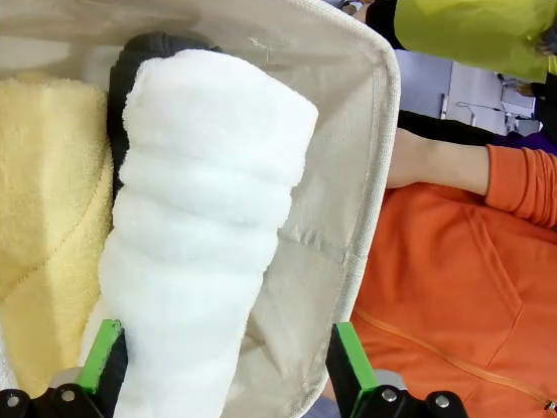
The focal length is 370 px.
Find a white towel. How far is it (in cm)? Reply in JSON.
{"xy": [204, 221], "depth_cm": 13.9}
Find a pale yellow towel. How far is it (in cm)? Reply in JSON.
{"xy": [43, 221], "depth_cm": 15.8}
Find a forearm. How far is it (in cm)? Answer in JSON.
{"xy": [428, 156], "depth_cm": 46.0}
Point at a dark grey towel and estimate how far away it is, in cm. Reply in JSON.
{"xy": [138, 49], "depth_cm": 17.8}
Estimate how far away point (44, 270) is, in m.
0.167
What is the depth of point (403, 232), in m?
0.483
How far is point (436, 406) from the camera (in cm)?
8.6
